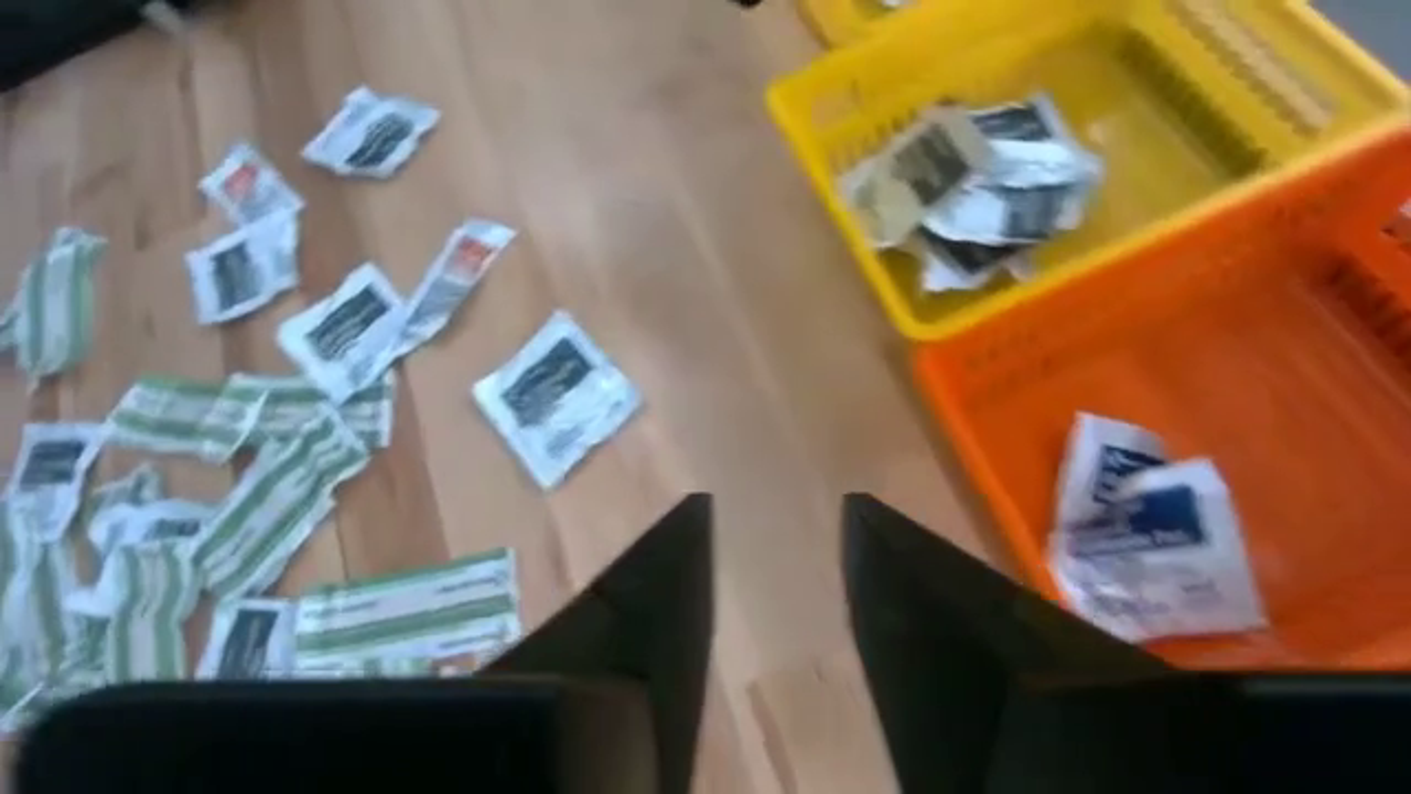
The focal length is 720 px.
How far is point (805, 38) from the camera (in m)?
0.325
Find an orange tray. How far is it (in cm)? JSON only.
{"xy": [1226, 340], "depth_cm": 23.5}
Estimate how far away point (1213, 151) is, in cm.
25.4
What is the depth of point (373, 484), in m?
0.288
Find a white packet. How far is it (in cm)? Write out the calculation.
Location: (556, 398)
Edges: (507, 442), (604, 355)
Span in pixels = √((604 - 507)² + (442 - 355)²) = 130 px
True span ≈ 5.1 cm
Distance = focal length × true span / span in pixels = 720 × 5.1 / 130 = 28.2 cm
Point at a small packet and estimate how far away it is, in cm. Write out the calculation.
Location: (248, 188)
Edges: (227, 218), (275, 170)
Span in pixels = √((275 - 227)² + (218 - 170)²) = 68 px
True span ≈ 3.5 cm
Distance = focal length × true span / span in pixels = 720 × 3.5 / 68 = 37.1 cm
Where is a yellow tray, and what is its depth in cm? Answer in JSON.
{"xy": [1218, 91], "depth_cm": 24.4}
